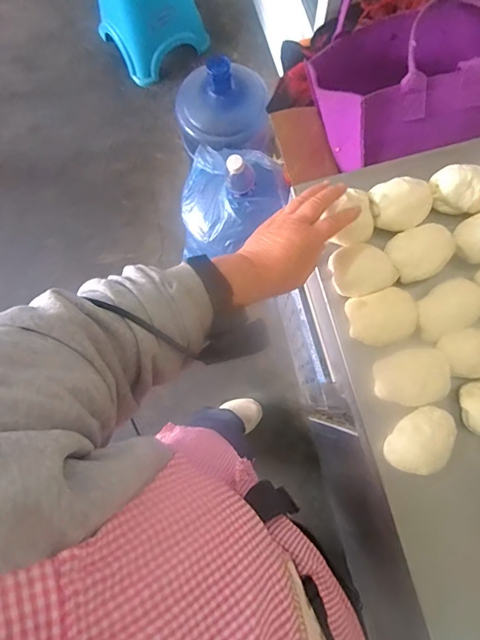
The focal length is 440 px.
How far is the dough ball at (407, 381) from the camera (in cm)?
48.8
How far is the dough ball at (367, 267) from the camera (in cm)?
51.4
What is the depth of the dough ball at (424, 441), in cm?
47.7
